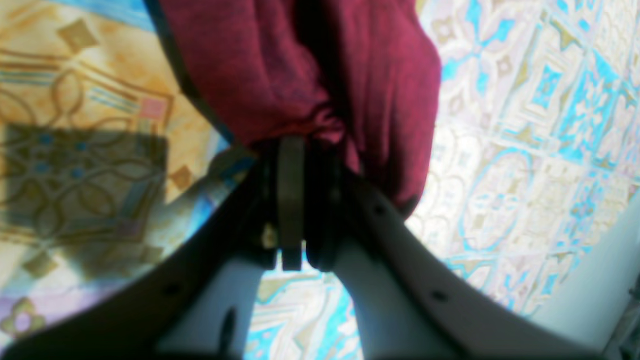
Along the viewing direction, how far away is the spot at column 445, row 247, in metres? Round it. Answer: 0.23 metres.
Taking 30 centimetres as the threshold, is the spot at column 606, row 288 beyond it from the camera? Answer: Yes.
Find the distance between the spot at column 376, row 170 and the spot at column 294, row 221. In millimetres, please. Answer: 51 millimetres.
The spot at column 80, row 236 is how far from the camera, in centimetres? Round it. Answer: 10 centimetres.
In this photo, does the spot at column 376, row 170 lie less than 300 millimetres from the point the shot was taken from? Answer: Yes.
